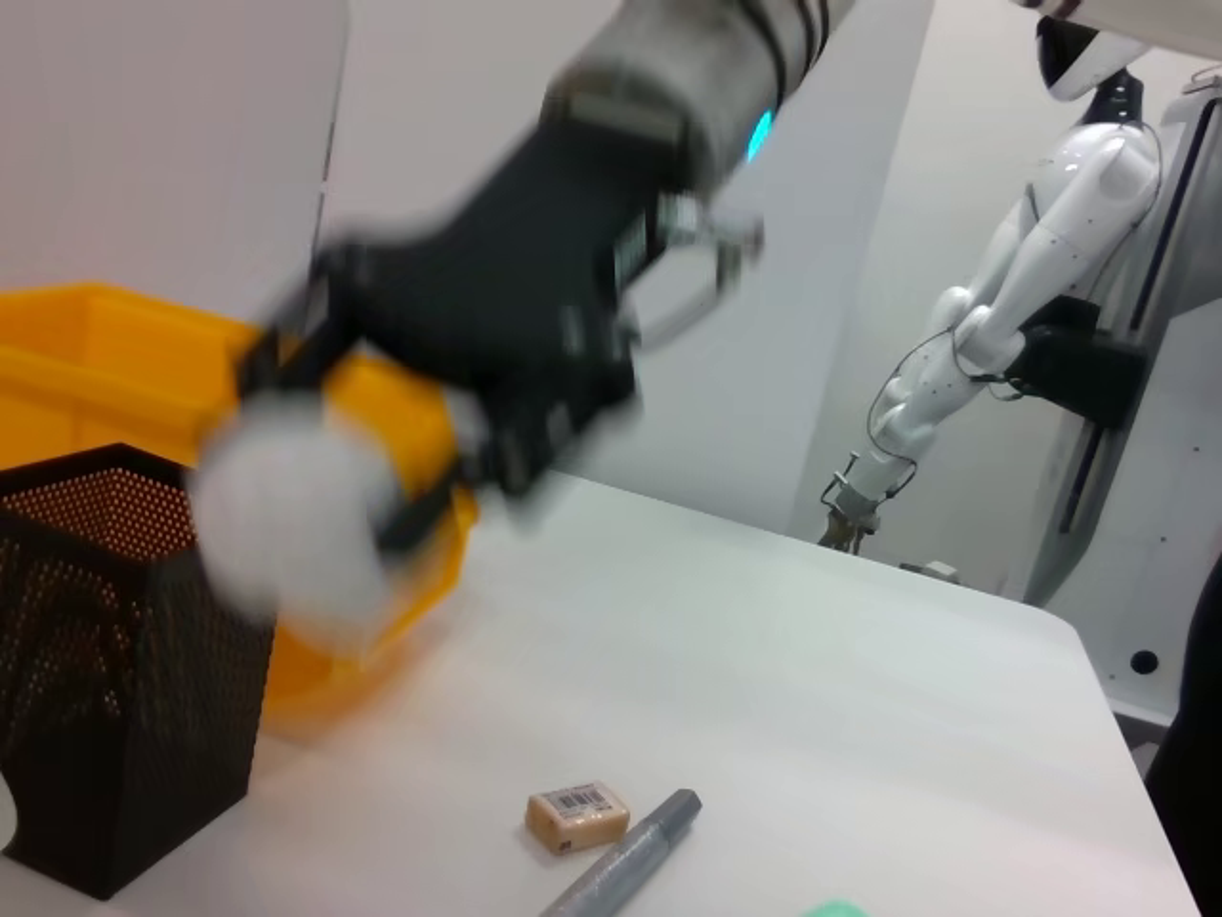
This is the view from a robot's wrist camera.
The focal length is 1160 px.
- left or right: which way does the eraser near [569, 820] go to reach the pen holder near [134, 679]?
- Left
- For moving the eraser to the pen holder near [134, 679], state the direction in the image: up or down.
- Up
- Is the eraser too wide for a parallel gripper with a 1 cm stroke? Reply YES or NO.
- YES
